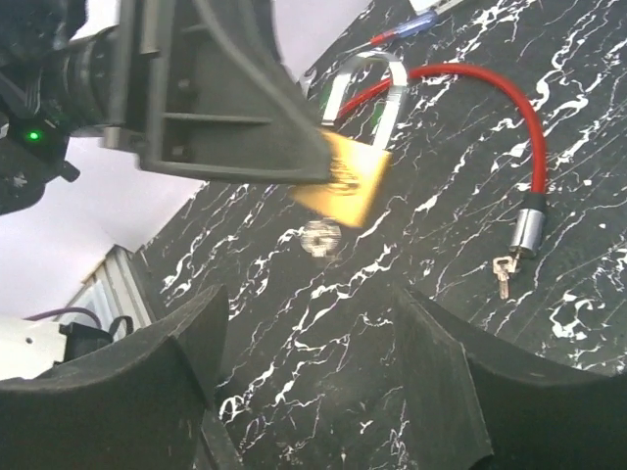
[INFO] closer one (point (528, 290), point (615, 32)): Point (528, 290)
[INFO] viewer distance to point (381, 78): 630 millimeters
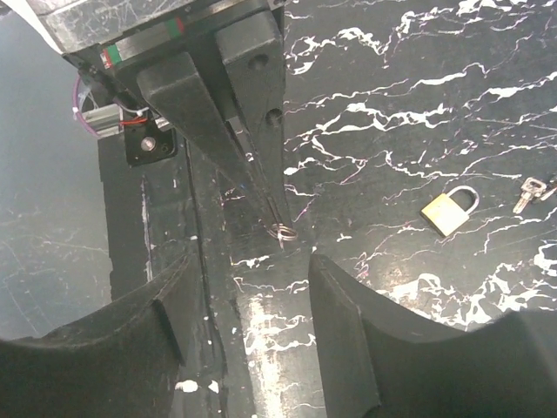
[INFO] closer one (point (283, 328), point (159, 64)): Point (159, 64)
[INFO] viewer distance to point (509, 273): 387 millimeters
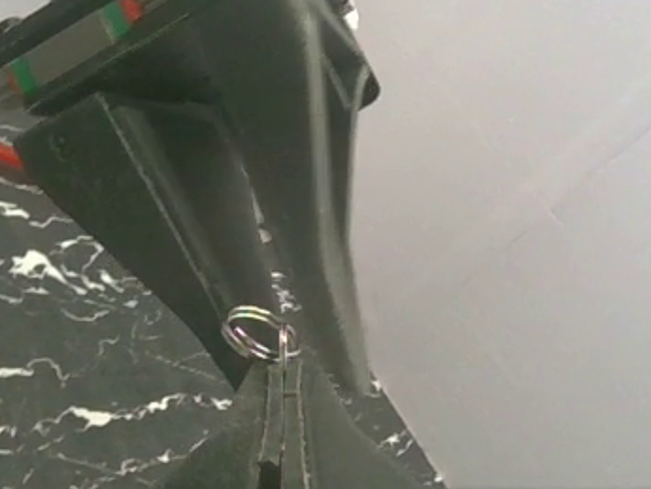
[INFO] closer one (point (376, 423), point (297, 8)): Point (297, 8)
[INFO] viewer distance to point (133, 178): 158 millimeters
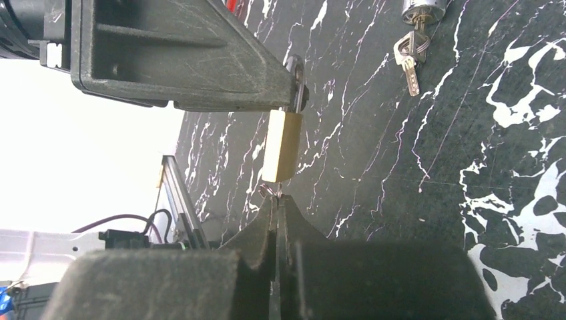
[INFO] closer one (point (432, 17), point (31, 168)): Point (432, 17)
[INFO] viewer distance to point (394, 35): 201 millimeters
